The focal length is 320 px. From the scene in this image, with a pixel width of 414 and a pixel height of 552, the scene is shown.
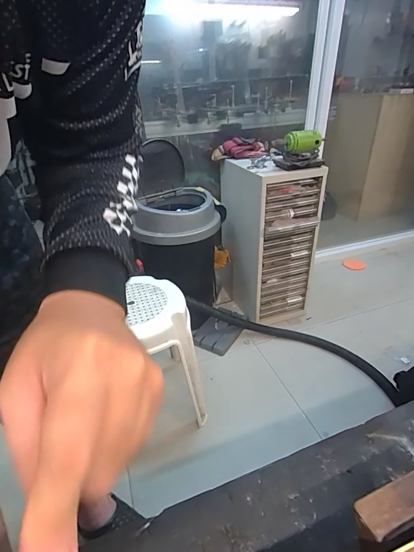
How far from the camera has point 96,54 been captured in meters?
0.241

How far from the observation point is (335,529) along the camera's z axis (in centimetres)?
19.1

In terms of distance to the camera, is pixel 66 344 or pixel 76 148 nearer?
pixel 66 344

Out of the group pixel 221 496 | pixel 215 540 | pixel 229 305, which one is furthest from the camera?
pixel 229 305

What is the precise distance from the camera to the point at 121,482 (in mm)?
924

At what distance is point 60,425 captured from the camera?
0.133 meters

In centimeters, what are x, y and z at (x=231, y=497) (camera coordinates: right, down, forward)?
(1.6, 14.7, 21.2)

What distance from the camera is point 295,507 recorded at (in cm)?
20.5

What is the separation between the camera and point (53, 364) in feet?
0.519

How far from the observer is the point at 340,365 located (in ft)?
4.355

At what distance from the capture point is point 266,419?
1233 millimetres

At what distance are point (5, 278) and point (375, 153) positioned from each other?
2576 mm

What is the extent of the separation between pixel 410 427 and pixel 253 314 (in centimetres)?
125.8

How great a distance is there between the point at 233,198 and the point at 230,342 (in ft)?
2.108

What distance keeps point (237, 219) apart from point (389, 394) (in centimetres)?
90.5

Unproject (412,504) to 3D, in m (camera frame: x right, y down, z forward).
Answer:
(0.098, 0.109, 0.153)

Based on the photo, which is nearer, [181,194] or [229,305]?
[181,194]

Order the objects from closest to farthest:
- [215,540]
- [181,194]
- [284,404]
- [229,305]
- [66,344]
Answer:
1. [66,344]
2. [215,540]
3. [284,404]
4. [181,194]
5. [229,305]

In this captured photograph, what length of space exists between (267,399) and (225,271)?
64.2cm

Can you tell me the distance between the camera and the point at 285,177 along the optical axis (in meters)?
1.192

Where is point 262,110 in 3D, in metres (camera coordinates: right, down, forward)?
(0.301, -0.900, 1.742)

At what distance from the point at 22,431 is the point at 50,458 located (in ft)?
0.131

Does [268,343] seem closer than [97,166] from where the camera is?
No
